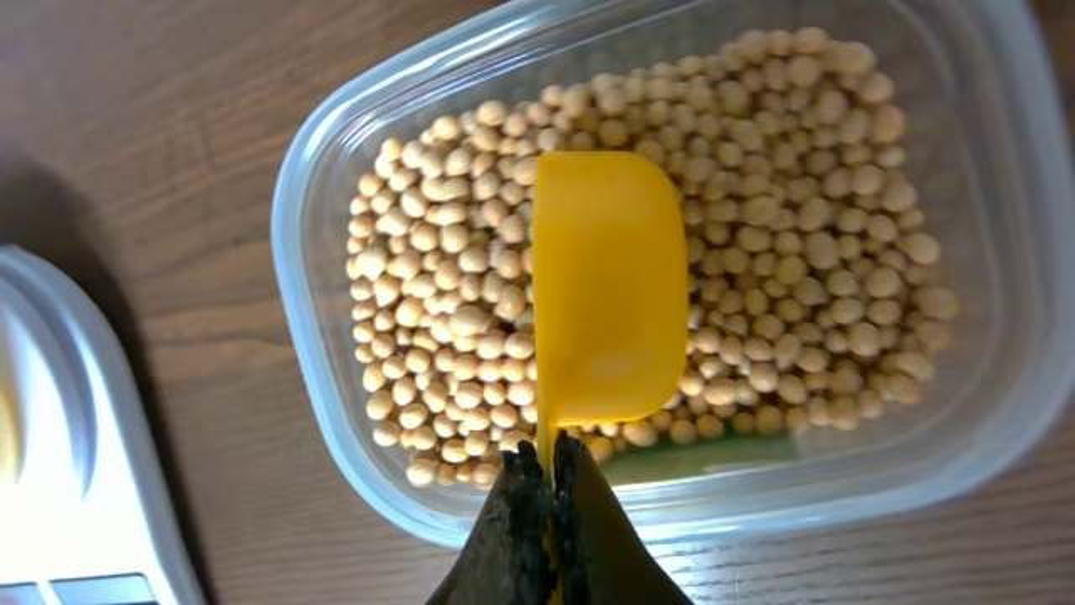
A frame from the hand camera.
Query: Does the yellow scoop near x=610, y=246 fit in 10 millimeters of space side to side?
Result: Nope.
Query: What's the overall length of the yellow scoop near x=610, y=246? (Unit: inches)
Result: 2.2 inches, roughly.
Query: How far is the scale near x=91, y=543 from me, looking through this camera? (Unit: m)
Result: It's roughly 0.245 meters from the lens.
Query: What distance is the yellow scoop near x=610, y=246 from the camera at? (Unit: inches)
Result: It's 4.1 inches away.
